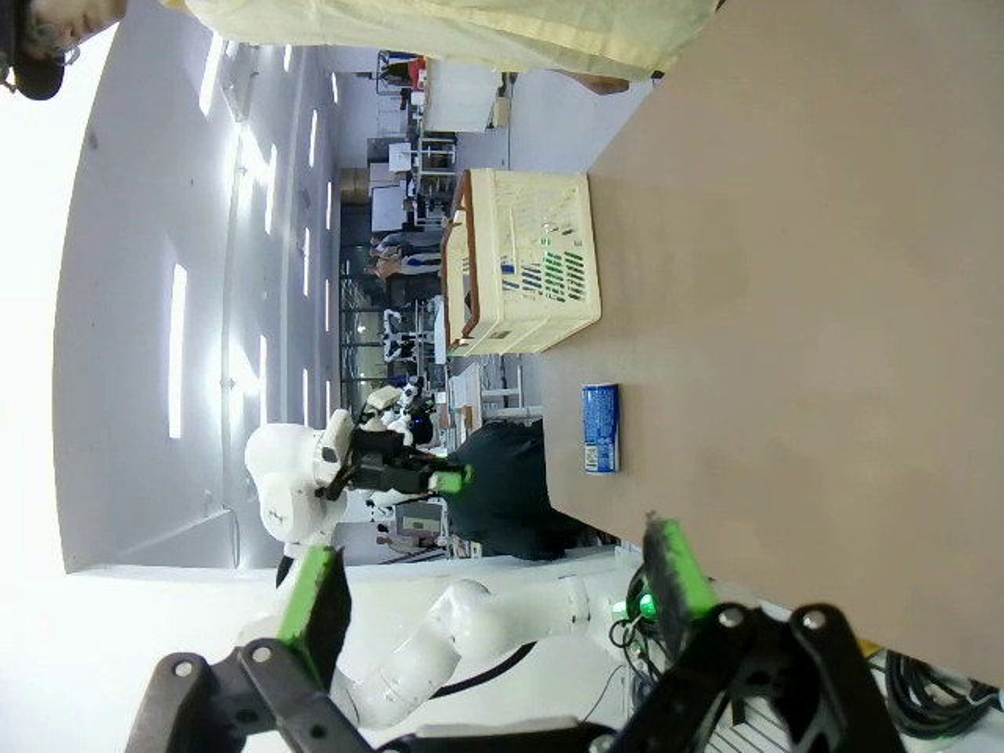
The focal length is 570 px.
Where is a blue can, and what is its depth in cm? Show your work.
Pixel: (601, 399)
Edge pixels: (600, 385), (600, 474)
Size in the image = 474 - 385 = 89 px
Physical size: about 13.3 cm
Depth = focal length * physical size / size in the image = 570 * 13.3 / 89 = 85.2 cm
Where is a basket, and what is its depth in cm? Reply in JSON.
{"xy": [521, 286], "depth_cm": 84.8}
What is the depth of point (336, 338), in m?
5.040
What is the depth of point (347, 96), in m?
5.182
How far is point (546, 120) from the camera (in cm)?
370.5
